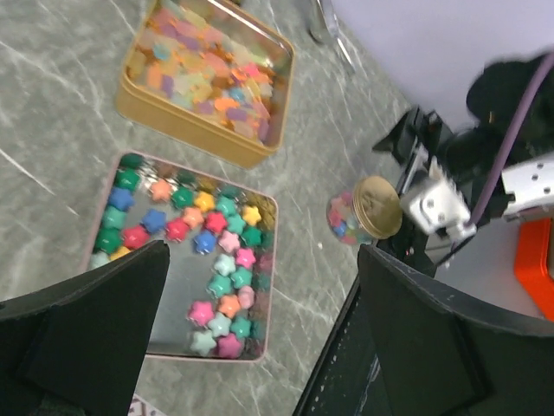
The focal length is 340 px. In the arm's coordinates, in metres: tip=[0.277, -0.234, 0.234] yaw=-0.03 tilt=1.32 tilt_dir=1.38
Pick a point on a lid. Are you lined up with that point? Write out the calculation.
Lid: at (376, 203)
Going straight down, the gripper lands at: (150, 301)
Gap right in the picture ≈ 0.250 m
Gap up in the picture ≈ 0.140 m
Picture right, in the arm's axes = (cos(yaw), sin(yaw)) = (cos(-0.03), sin(-0.03)) = (1.000, -0.030)
Picture up, in the arm's axes = (-sin(yaw), cos(yaw)) = (0.030, 1.000)
Move = gap right × picture right + gap up × picture up = 0.250 × (1.000, -0.030) + 0.140 × (0.030, 1.000) = (0.254, 0.133) m
Goal = tip + move = (0.277, -0.234) + (0.254, 0.133) = (0.531, -0.101) m
Distance to move = √(0.254² + 0.133²) = 0.287 m
Lined up (within 0.02 m)? 0.287 ≥ 0.02, so no
